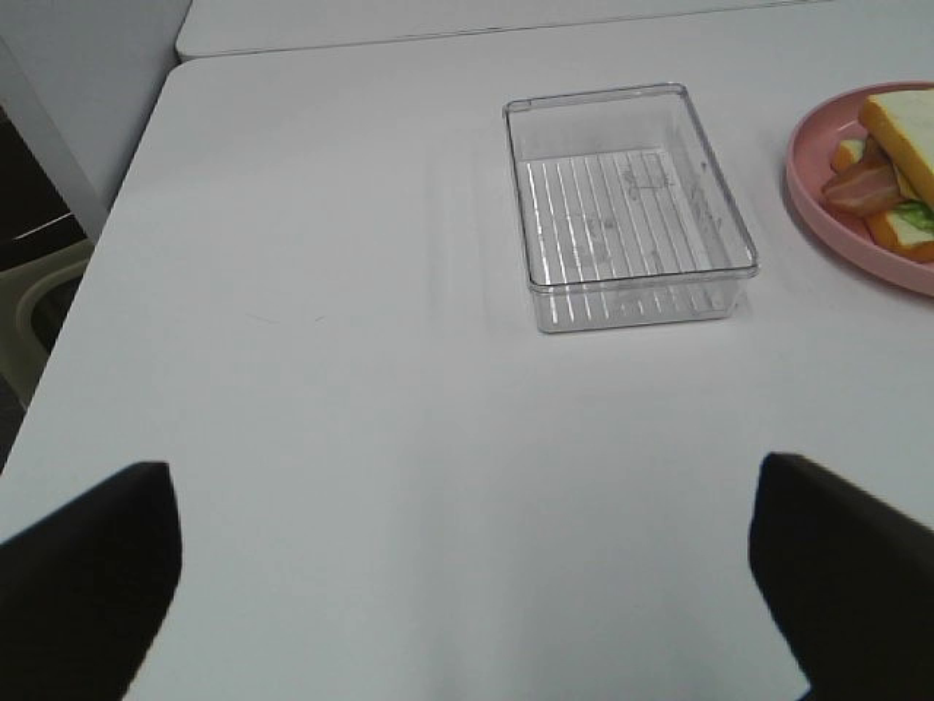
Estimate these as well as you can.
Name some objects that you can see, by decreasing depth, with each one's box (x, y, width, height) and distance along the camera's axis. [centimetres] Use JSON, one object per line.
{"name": "pink plate", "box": [785, 82, 149, 214], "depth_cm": 53.4}
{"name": "clear plastic basket", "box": [503, 83, 254, 250], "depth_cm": 51.6}
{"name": "sandwich", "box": [822, 89, 112, 172], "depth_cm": 46.5}

